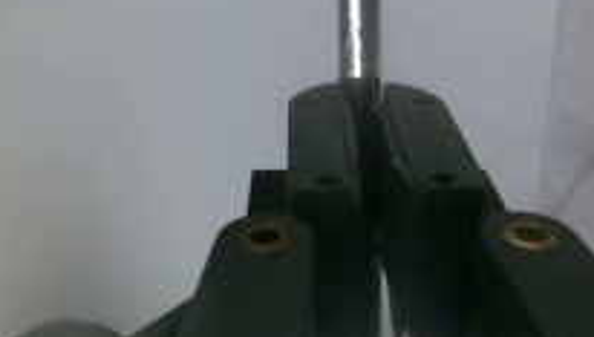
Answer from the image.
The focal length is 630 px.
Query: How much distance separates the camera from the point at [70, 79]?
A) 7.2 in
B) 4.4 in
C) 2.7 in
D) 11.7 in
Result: D
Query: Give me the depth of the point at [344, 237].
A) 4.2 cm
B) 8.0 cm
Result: B
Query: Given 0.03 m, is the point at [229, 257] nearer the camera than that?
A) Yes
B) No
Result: B
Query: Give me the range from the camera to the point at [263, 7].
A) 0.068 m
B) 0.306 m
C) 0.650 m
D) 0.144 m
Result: B
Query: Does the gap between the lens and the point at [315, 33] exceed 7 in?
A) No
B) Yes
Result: B
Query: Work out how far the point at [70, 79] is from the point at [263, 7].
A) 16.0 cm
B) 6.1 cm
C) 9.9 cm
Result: C
